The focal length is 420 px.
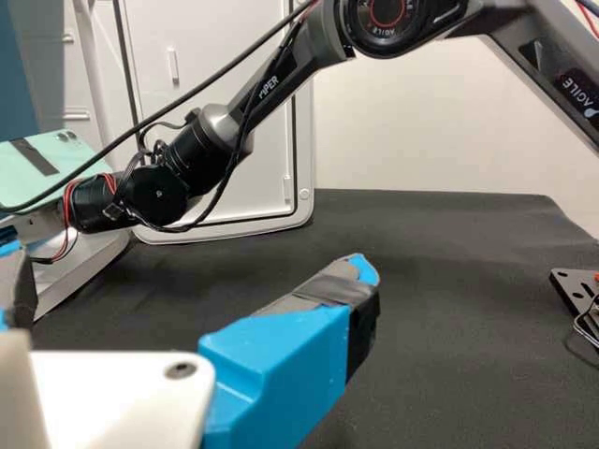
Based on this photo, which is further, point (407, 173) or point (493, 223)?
point (407, 173)

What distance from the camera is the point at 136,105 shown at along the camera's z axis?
0.531 metres

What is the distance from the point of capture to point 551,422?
30.7 cm

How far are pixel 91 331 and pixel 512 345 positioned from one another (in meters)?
0.402

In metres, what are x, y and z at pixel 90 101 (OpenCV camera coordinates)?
(-0.252, -0.152, 0.516)

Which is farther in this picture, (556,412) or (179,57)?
(179,57)

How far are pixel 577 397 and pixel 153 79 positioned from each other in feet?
1.786

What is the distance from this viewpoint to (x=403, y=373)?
1.162ft

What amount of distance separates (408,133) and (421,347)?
1.519ft

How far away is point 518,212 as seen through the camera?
68.4 cm

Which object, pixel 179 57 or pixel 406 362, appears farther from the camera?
pixel 179 57

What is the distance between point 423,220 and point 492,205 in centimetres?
14.5

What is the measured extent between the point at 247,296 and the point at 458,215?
390 millimetres

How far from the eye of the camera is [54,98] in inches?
20.23

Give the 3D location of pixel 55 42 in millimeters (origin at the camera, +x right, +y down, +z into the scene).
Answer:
(-279, -213, 492)

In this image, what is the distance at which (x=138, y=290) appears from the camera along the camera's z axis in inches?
19.36

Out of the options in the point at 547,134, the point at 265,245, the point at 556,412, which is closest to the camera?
the point at 556,412

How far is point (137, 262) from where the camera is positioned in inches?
21.93

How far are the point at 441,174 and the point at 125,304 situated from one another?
573 millimetres

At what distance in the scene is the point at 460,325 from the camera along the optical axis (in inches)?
16.27

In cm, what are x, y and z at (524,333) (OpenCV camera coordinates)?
(21.5, 10.2, 40.0)

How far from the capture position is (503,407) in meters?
0.319

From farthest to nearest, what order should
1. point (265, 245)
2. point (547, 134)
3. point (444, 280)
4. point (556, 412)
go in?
point (547, 134) → point (265, 245) → point (444, 280) → point (556, 412)
